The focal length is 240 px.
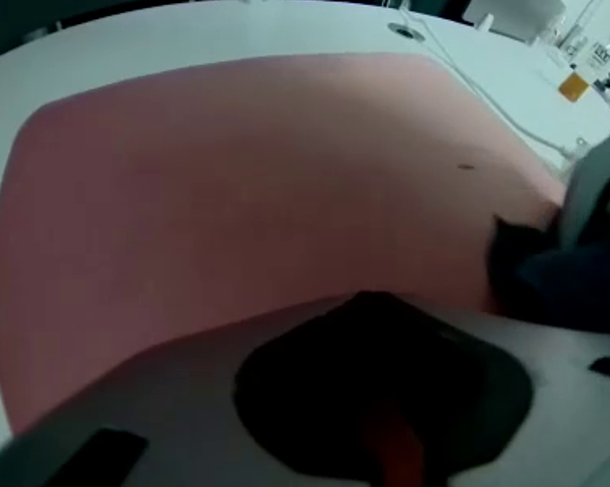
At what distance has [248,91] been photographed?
15.8cm

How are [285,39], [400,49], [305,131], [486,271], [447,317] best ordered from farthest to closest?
1. [400,49]
2. [285,39]
3. [305,131]
4. [486,271]
5. [447,317]

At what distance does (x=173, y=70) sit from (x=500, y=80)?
0.45 m

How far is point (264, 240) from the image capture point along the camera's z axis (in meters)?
0.12

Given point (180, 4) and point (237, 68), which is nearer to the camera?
point (237, 68)

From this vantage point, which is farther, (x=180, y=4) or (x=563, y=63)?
(x=563, y=63)

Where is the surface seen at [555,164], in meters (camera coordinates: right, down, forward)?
(0.284, -0.075, 0.176)

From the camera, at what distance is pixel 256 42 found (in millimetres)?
192

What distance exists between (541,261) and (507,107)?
10.18 inches

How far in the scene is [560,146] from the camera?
0.20 meters

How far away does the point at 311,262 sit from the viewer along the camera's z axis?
4.60 inches

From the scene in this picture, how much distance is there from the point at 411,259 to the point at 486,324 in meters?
0.06

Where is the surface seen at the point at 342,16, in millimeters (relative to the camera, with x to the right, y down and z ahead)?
(34, -317, 250)

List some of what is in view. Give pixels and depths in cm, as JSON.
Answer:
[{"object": "cloth", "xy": [547, 271], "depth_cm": 9.1}]

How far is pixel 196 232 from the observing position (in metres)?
0.12

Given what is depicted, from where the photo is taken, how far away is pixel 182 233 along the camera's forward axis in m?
0.12

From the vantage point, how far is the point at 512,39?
0.45 meters

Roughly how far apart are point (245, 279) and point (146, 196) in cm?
6.6
